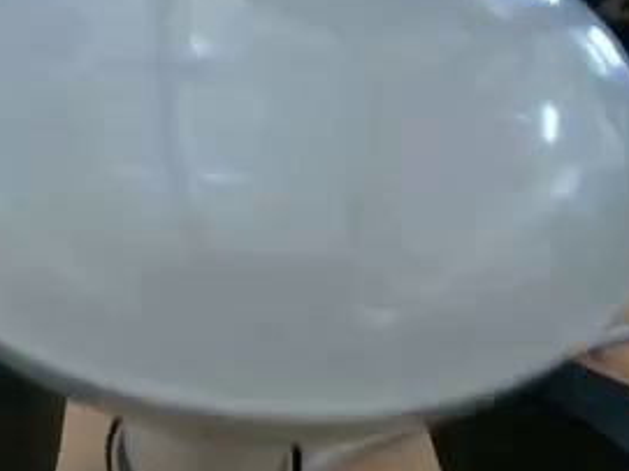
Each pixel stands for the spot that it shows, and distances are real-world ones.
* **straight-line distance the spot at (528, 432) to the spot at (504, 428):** 0.4 centimeters
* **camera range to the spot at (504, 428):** 8.8 centimeters
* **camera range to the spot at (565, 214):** 7.0 centimeters
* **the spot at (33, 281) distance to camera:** 5.7 centimeters
